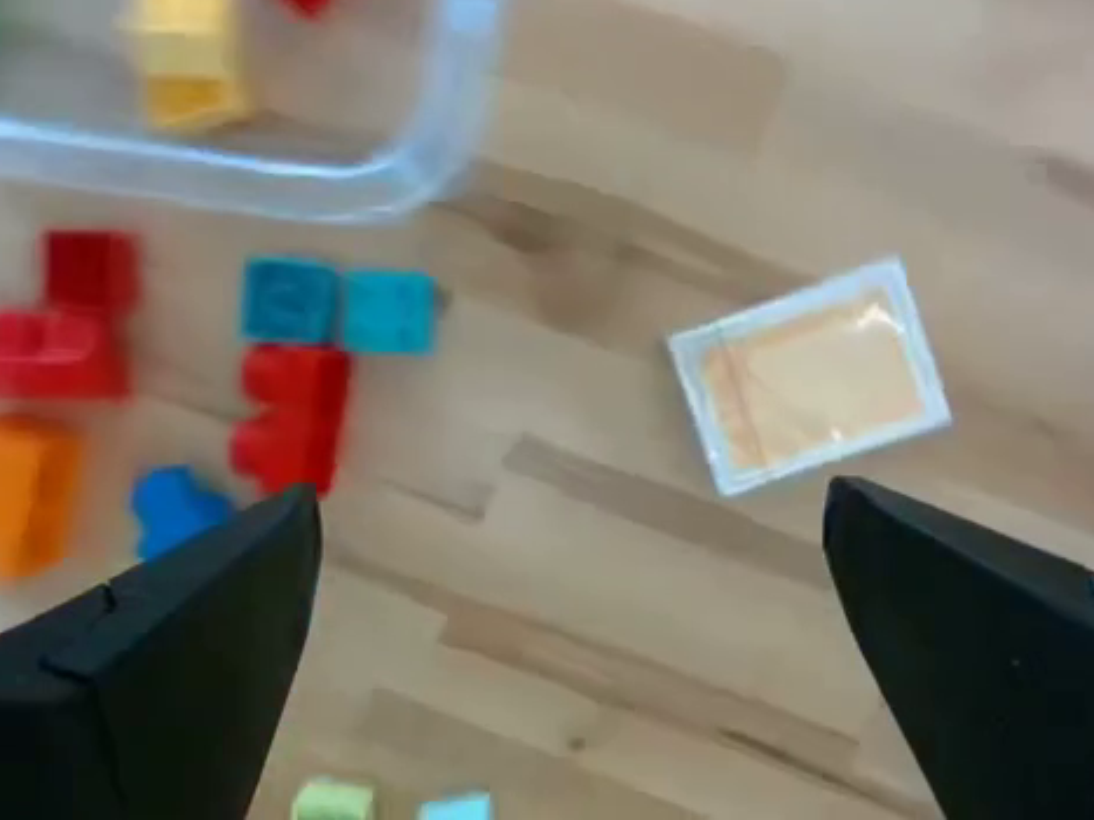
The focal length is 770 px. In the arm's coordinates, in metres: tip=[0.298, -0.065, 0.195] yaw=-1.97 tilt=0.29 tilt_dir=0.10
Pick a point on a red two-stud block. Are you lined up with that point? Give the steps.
Red two-stud block: at (45, 352)
Spot straight below the gripper: (616, 390)
Error right in the image ≈ -0.230 m
Error up in the image ≈ 0.015 m
Image right, in the arm's axes = (cos(yaw), sin(yaw)) = (cos(-1.97), sin(-1.97)) = (-0.389, -0.921)
Image up, in the arm's axes = (-sin(yaw), cos(yaw)) = (0.921, -0.389)
Move = error right × image right + error up × image up = -0.230 × (-0.389, -0.921) + 0.015 × (0.921, -0.389) = (0.103, 0.206) m
New position = tip + move = (0.298, -0.065) + (0.103, 0.206) = (0.401, 0.141) m
Length of the move = √(0.103² + 0.206²) = 0.230 m
Lined up (within 0.02 m)? 0.230 ≥ 0.02, so no
